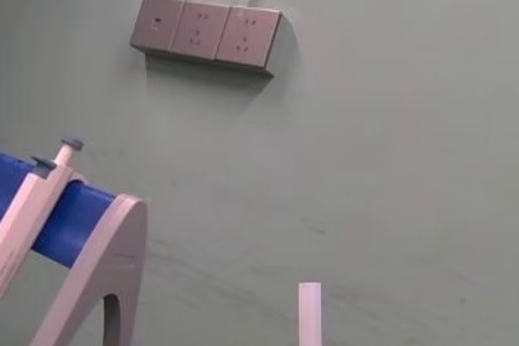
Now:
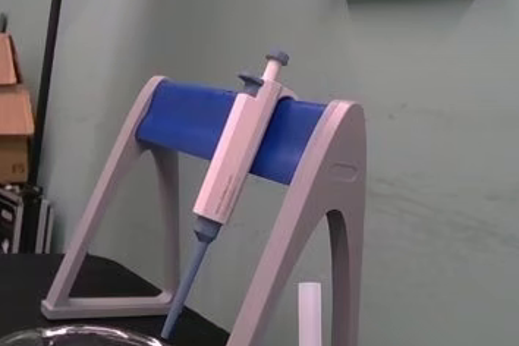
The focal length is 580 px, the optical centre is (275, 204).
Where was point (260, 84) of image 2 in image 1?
[51, 167]
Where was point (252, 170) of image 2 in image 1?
[34, 247]
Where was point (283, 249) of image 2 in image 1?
[58, 332]
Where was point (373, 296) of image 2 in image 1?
out of view
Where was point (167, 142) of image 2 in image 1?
out of view
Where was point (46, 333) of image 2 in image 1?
out of view
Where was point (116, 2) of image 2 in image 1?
out of view
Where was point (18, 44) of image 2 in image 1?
out of view
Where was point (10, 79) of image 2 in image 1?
out of view
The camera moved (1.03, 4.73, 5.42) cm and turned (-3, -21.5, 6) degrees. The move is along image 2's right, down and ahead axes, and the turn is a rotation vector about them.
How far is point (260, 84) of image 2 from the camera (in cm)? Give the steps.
Match in image 1: (51, 167)
Lens distortion: small
Corrected for the turn = (51, 167) rotated by (3, 21.5, -6) degrees = (274, 151)
Shift in y = 151 - 84 = 67 px
Pixels from centre = 151 - 204 = -53 px
Depth = (focal length × move down - pixels from centre × move ahead) / shift = (580 × 4.73 - (-53) × 5.42) / 67 = (2743.4 - (-287.26)) / 67 = 3030.66 / 67 = 45.2 cm
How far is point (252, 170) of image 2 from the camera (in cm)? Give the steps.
Match in image 1: (34, 247)
Lens distortion: small
Corrected for the turn = (34, 247) rotated by (3, 21.5, -6) degrees = (268, 226)
Shift in y = 226 - 170 = 56 px
Pixels from centre = 226 - 204 = 22 px
Depth = (focal length × move down - pixels from centre × move ahead) / shift = (580 × 4.73 - 22 × 5.42) / 56 = (2743.4 - 119.24) / 56 = 2624.16 / 56 = 46.9 cm
